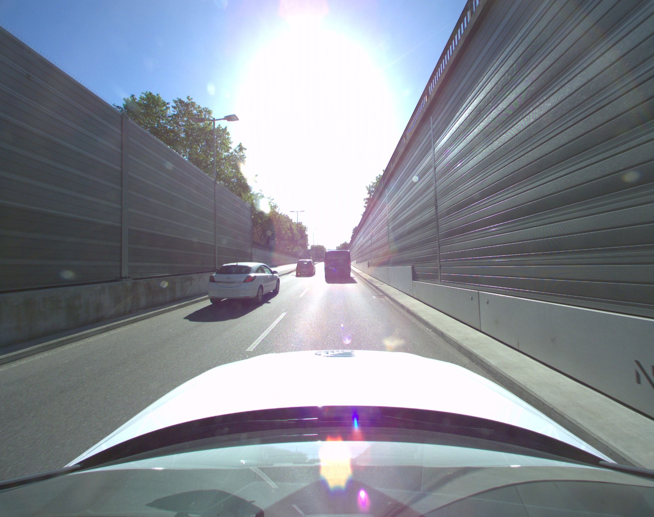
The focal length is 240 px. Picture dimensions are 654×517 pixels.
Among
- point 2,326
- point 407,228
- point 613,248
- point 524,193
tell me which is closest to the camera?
point 613,248

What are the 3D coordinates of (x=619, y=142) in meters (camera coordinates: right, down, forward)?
(2.63, -1.03, 2.23)

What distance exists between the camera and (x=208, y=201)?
36.1 feet

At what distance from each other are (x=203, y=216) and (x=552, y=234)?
11.3m

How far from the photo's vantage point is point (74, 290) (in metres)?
5.15

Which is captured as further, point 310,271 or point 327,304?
point 310,271

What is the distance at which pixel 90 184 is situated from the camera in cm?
572

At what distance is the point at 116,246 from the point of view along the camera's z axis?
20.9 feet

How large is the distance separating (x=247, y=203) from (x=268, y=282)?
27.9 ft

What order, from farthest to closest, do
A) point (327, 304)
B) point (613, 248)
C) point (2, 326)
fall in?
point (327, 304) → point (2, 326) → point (613, 248)

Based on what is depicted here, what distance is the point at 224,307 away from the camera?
25.4 feet

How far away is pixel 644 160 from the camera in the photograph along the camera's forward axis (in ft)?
6.79

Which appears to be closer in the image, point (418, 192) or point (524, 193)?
point (524, 193)

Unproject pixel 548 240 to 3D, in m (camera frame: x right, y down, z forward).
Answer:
(2.68, -0.21, 3.02)

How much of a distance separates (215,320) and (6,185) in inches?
173

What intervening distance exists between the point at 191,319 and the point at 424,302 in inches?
259

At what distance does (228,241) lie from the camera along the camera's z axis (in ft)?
42.5

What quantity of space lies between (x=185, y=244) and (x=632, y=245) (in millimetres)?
10806

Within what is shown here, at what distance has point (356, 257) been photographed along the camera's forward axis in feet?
111

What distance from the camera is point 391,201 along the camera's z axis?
11.6m

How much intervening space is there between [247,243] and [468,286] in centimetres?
1353

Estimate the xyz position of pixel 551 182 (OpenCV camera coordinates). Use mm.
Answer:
(2675, -898, 2975)
